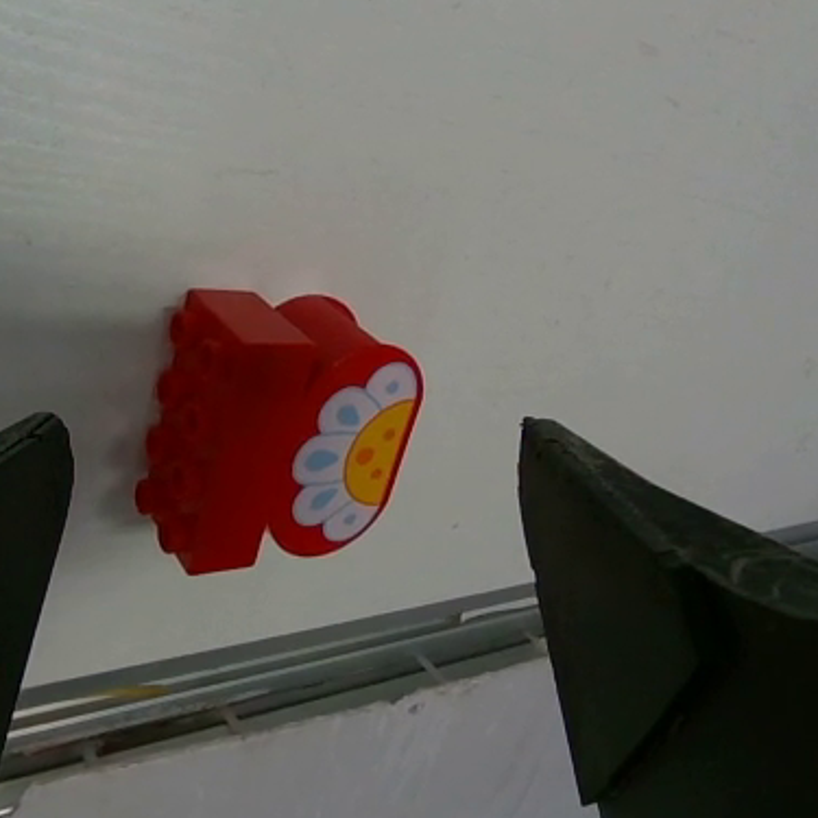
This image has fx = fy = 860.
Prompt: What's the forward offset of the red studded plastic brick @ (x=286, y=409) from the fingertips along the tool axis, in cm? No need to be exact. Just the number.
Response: 3

